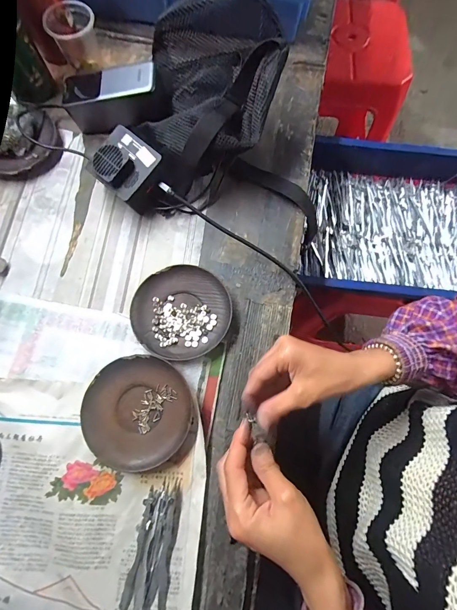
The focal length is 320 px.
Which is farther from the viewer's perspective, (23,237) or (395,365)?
(23,237)

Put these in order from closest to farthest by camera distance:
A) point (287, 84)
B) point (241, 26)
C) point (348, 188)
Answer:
point (241, 26) → point (287, 84) → point (348, 188)

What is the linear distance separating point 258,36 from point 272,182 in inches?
6.51

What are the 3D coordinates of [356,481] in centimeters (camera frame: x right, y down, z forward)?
(15.5, 21.4, 38.2)

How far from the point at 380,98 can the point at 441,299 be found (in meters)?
0.63

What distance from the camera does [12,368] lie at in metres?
0.37

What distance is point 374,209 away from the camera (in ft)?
1.90

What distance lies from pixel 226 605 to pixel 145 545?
92mm

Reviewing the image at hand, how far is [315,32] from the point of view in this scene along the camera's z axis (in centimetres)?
50.8

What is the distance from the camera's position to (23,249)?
411mm

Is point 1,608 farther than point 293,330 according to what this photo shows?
No

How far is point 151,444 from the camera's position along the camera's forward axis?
33.7 centimetres

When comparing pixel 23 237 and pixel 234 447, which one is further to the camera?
pixel 23 237

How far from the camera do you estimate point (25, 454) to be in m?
0.34

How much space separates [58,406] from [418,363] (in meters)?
0.38

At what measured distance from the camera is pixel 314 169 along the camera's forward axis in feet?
1.91

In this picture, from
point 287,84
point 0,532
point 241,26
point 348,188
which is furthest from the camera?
point 348,188

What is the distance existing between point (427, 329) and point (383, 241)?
0.28 meters

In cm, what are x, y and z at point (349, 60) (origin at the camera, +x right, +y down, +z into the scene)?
(27.9, -56.4, 72.7)

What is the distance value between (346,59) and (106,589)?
1025 millimetres

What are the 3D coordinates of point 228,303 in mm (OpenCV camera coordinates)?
(0, -2, 382)

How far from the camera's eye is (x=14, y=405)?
1.136 ft

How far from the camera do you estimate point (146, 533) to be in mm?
317
